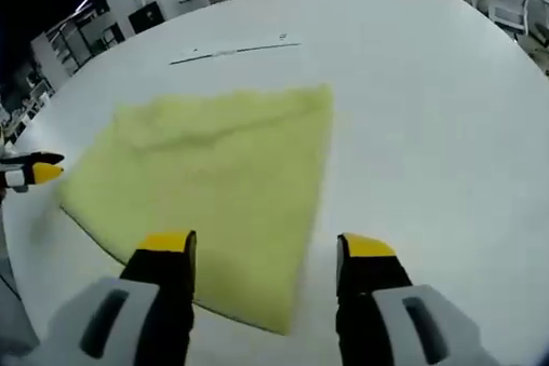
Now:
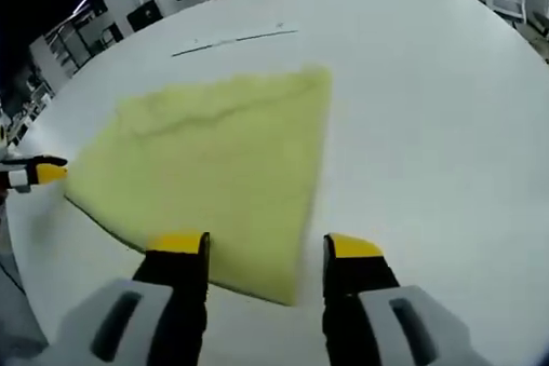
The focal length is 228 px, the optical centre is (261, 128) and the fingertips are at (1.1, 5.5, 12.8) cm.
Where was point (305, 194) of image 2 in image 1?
[305, 217]
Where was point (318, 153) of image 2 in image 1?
[319, 178]
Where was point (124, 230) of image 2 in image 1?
[119, 247]
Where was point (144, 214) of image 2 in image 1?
[139, 232]
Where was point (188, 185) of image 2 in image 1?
[185, 205]
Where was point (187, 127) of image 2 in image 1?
[185, 144]
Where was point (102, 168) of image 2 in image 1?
[98, 179]
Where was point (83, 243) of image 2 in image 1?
[78, 252]
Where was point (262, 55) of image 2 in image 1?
[263, 69]
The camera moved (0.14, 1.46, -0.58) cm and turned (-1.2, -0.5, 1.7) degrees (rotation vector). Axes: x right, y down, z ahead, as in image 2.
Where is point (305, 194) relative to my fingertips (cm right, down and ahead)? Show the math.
Match in image 1: (305, 217)
Lens distortion: too large to triangulate
Estimated depth ~ 14.6 cm
Right of the camera ~ 2.9 cm
Down from the camera ~ 4.5 cm
From the fingertips = (right, down, depth) - fingertips = (2.9, 4.5, 14.6) - (1.1, 5.5, 12.8) = (1.8, -1.0, 1.8) cm
Between the fingers? no
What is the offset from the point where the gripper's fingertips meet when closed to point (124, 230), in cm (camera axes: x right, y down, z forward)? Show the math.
Match in image 1: (119, 247)
Lens distortion: too large to triangulate
Estimated depth ~ 16.7 cm
Right of the camera ~ -12.6 cm
Down from the camera ~ 9.4 cm
From the fingertips = (right, down, depth) - fingertips = (-12.6, 9.4, 16.7) - (1.1, 5.5, 12.8) = (-13.7, 3.9, 3.9) cm
Between the fingers? no
